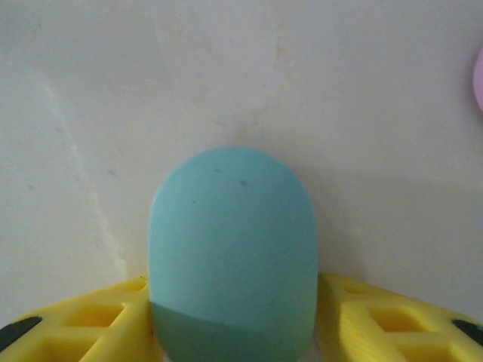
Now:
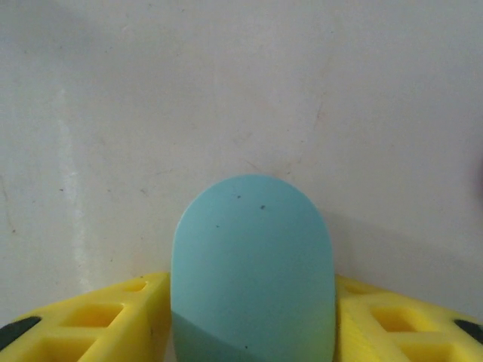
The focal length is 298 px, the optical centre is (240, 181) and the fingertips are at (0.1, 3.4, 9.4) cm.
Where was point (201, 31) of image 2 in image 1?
out of view
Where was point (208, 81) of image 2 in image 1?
[151, 40]
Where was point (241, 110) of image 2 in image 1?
[192, 65]
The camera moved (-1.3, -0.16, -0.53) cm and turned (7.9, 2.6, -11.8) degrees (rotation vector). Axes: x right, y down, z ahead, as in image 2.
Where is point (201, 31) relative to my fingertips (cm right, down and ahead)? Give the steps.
In image 1: out of view, so can't triangulate
Depth by eye: about 10.2 cm
Right of the camera = (x - centre x) * depth / focal length = (201 - 240) * 10.2 / 298 = -1.3 cm
Down from the camera = (y - centre y) * depth / focal length = (31 - 181) * 10.2 / 298 = -5.1 cm
Offset = (right, down, depth) - fingertips = (-1.3, -5.1, 10.2) - (0.1, 3.4, 9.4) = (-1.4, -8.5, 0.8) cm
If I closed now, would that point be between the fingertips? no
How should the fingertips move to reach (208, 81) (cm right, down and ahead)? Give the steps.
In image 1: (151, 40)
Lens distortion: small
Without the rotation = (151, 40) rotated by (-7.9, -2.6, 11.8) degrees = (167, 70)
Parallax in x = 167 - 208 = -41 px
Pixels from centre = 167 - 240 = -73 px
Depth = (focal length * move right - pixels from centre * move ahead) / parallax = (298 * (-1.3) - (-73) * (-0.53)) / (-41) = (-387.4 - 38.69) / (-41) = -426.09 / (-41) = 10.4 cm
Right of the camera = (x - centre x) * depth / focal length = (208 - 240) * 10.4 / 298 = -1.1 cm
Down from the camera = (y - centre y) * depth / focal length = (81 - 181) * 10.4 / 298 = -3.5 cm
Offset = (right, down, depth) - fingertips = (-1.1, -3.5, 10.4) - (0.1, 3.4, 9.4) = (-1.2, -6.9, 1.0) cm
If I closed now, would that point be between the fingertips? no
